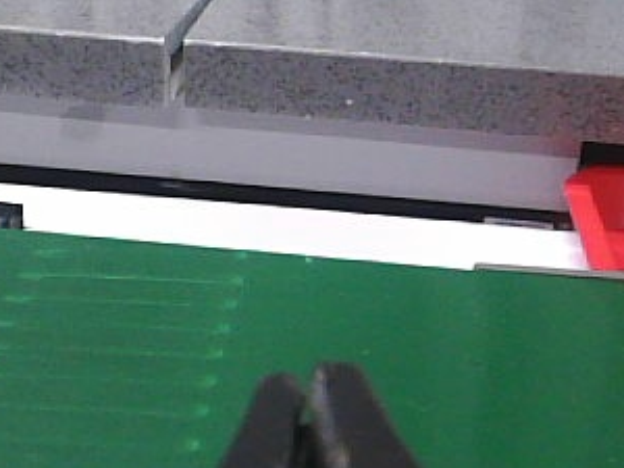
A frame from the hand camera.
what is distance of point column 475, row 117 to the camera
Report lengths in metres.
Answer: 0.534 metres
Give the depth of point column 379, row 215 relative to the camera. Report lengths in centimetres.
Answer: 57.8 centimetres
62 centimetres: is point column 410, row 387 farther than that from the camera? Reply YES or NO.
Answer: NO
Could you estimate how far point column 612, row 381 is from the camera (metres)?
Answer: 0.332 metres
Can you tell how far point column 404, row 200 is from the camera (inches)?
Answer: 22.9 inches
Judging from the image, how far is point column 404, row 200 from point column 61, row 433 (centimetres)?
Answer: 32.1 centimetres
